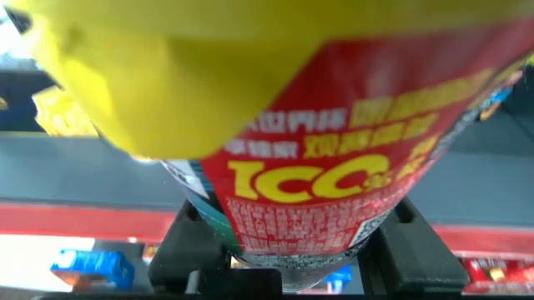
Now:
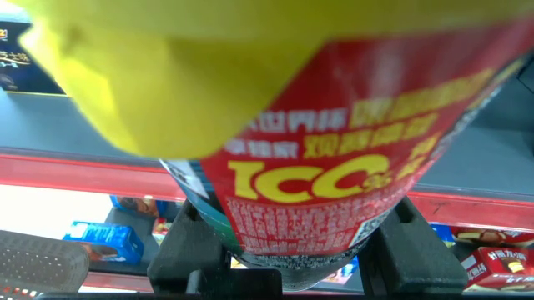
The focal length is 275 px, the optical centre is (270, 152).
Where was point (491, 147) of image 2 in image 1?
[473, 173]
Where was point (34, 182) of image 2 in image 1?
[17, 228]
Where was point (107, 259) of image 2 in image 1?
[96, 286]
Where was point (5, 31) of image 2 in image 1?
out of view
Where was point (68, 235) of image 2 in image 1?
[55, 265]
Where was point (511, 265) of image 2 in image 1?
[495, 276]
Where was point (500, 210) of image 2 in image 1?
[482, 239]
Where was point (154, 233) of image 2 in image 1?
[145, 257]
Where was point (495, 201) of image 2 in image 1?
[477, 231]
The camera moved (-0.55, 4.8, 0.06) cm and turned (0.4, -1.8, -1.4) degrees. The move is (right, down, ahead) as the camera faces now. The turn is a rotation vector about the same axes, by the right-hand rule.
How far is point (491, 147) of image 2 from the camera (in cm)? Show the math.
Match in image 1: (473, 173)
Lens distortion: small
Without the rotation = (473, 173) rotated by (-0.4, 1.8, 1.4) degrees = (486, 181)
Shift in y = 181 − 147 = 34 px
Pixels from centre = 181 − 152 = 29 px
Depth = (focal length × move down − pixels from centre × move ahead) ÷ shift = (275 × 4.8 − 29 × 0.06) ÷ 34 = (1320 − 1.74) ÷ 34 = 1318.26 ÷ 34 = 38.8 cm
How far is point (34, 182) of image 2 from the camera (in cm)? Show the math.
Match in image 1: (17, 228)
Lens distortion: small
Without the rotation = (17, 228) rotated by (-0.4, 1.8, 1.4) degrees = (30, 222)
Shift in y = 222 − 182 = 40 px
Pixels from centre = 222 − 152 = 70 px
Depth = (focal length × move down − pixels from centre × move ahead) ÷ shift = (275 × 4.8 − 70 × 0.06) ÷ 40 = (1320 − 4.2) ÷ 40 = 1315.8 ÷ 40 = 32.9 cm
